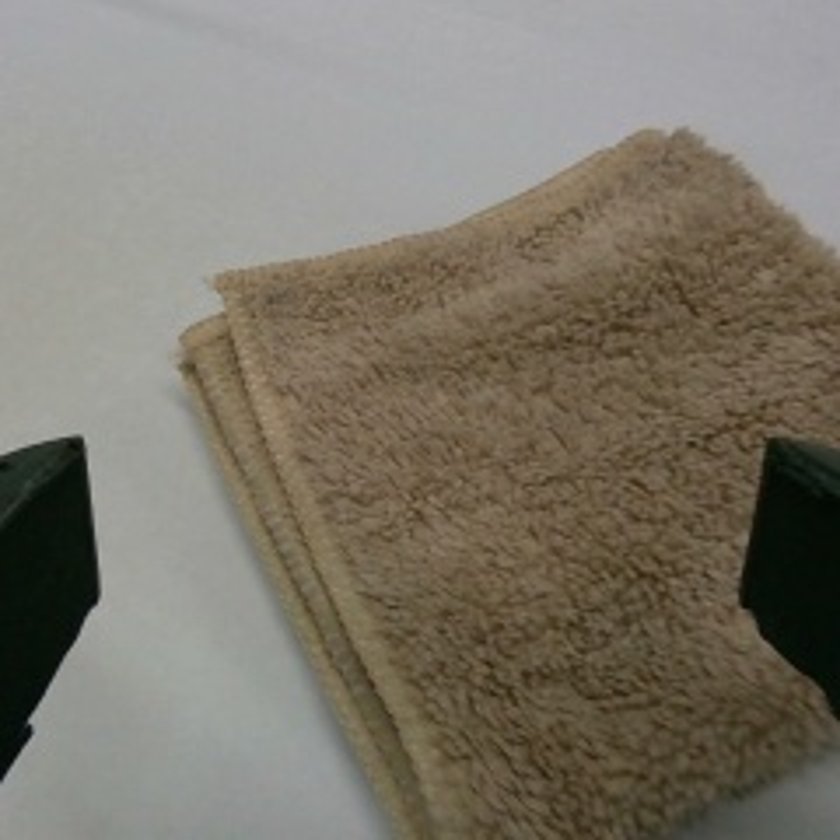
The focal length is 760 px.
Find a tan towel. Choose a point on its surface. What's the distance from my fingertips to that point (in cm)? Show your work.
Where the fingertips would meet: at (408, 464), depth ≈ 11.2 cm
Tan towel: at (495, 390), depth ≈ 15.0 cm
Ahead = object depth - fingertip depth = 15.0 - 11.2 = 3.8 cm
Right of the fingertips ≈ 2.0 cm
Down from the fingertips ≈ -1.2 cm
Straight-line distance = √(ahead² + right² + down²) = √(3.8² + 2.0² + (-1.2)²) = 4.5 cm
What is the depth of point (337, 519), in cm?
13.8
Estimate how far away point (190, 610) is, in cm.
14.8
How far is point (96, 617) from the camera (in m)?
0.15
